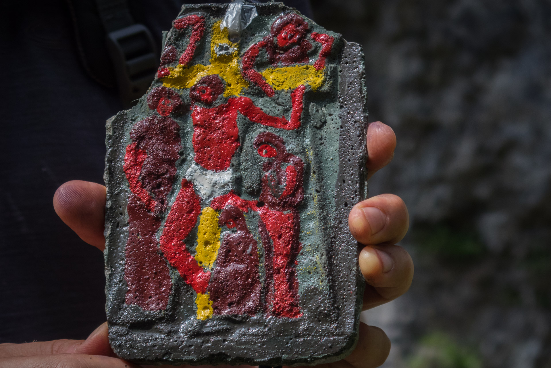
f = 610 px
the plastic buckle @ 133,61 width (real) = 2.4 centimetres.
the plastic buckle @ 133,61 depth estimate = 33.0 centimetres.
